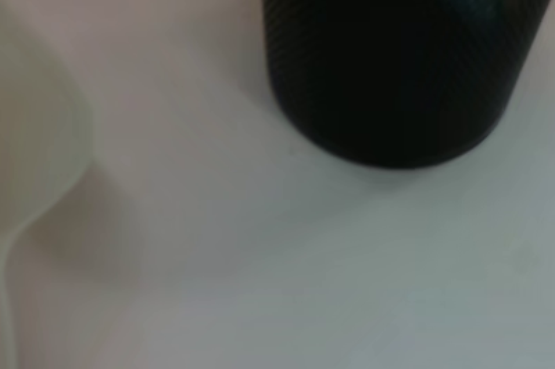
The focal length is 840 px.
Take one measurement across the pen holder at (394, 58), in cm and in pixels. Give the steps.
Actual size ≈ 7.4 cm
Opposite edges: (265, 51), (529, 51)
Size in the image = 529 - 265 = 264 px
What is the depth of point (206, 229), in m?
0.244
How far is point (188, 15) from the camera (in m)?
0.270
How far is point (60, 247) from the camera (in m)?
0.237
